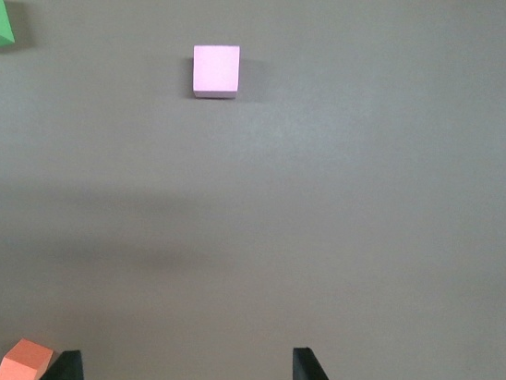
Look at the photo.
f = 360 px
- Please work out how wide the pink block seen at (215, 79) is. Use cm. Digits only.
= 6.2
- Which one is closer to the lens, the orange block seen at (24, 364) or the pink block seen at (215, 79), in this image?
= pink block
